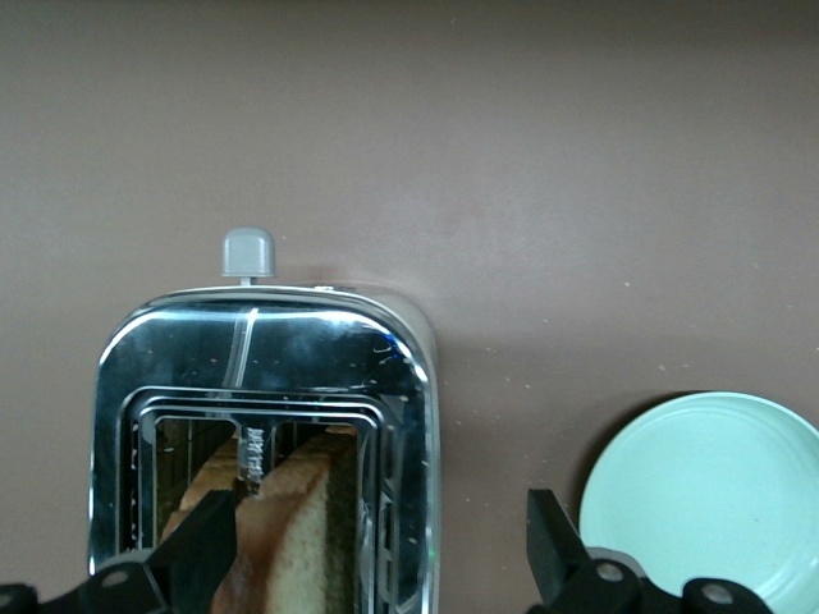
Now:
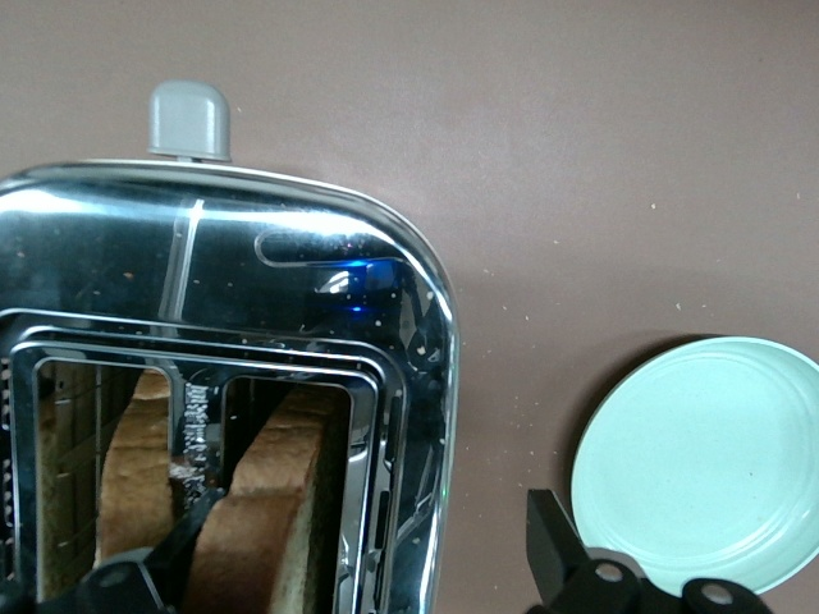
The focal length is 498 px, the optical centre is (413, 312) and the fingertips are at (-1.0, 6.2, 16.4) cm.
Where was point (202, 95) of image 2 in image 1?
[256, 235]
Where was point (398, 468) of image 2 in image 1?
[396, 484]
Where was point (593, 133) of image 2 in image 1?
[566, 230]
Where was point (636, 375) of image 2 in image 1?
[630, 429]
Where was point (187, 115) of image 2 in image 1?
[246, 250]
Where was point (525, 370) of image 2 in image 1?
[530, 431]
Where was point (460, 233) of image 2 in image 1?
[464, 319]
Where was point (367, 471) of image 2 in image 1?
[373, 487]
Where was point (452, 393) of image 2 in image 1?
[432, 431]
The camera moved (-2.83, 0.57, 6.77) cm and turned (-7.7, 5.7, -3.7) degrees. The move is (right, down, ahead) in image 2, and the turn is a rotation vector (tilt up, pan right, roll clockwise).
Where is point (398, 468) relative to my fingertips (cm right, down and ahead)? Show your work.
Match in image 1: (396, 484)
Lens distortion: small
With the camera's turn undone = (396, 484) rotated by (7.7, -5.7, 3.7) degrees = (339, 410)
Parallax in x = 339 - 398 = -59 px
Pixels from centre = 339 - 413 = -74 px
Depth = (focal length × move right - pixels from centre × move ahead) / parallax = (498 × (-2.83) - (-74) × 6.77) / (-59) = (-1409.34 - (-500.98)) / (-59) = -908.36 / (-59) = 15.4 cm
Right of the camera = (x - centre x) × depth / focal length = (398 - 413) × 15.4 / 498 = -0.5 cm
Down from the camera = (y - centre y) × depth / focal length = (468 - 312) × 15.4 / 498 = 4.8 cm
From the fingertips = (right, down, depth) - fingertips = (-0.5, 4.8, 15.4) - (-1.0, 6.2, 16.4) = (0.5, -1.4, -1.0) cm
Is that point where the fingertips would close? maybe
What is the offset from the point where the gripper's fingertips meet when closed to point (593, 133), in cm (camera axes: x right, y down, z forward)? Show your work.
Match in image 1: (566, 230)
Lens distortion: small
With the camera's turn undone = (566, 230) rotated by (7.7, -5.7, 3.7) degrees = (524, 171)
Parallax in x = 524 - 593 = -69 px
Pixels from centre = 524 - 413 = 111 px
Depth = (focal length × move right - pixels from centre × move ahead) / parallax = (498 × (-2.83) - 111 × 6.77) / (-69) = (-1409.34 - 751.47) / (-69) = -2160.81 / (-69) = 31.3 cm
Right of the camera ≈ 11.4 cm
Down from the camera ≈ -11.4 cm
From the fingertips = (right, down, depth) - fingertips = (11.4, -11.4, 31.3) - (-1.0, 6.2, 16.4) = (12.4, -17.6, 14.9) cm
Is that point where the fingertips would close? no
